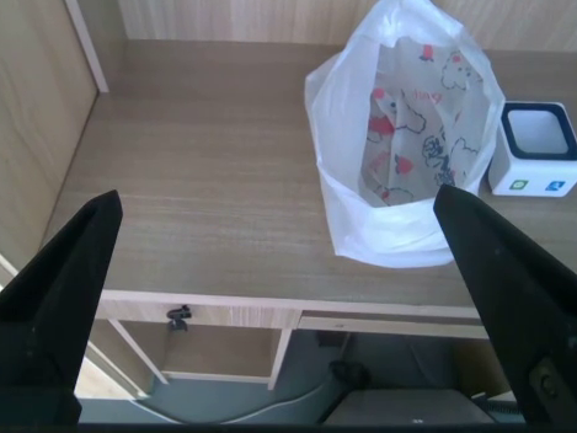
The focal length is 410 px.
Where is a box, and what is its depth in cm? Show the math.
Position in the image: (538, 164)
Edges: (537, 102), (537, 196)
Span in pixels = 196 − 102 = 94 px
Physical span ≈ 11.7 cm
Distance = focal length × physical span ÷ span in pixels = 410 × 11.7 ÷ 94 = 51.0 cm
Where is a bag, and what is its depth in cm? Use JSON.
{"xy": [404, 96], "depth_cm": 58.4}
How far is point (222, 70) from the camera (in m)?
0.649
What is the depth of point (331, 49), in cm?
67.5
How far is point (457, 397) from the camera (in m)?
1.000
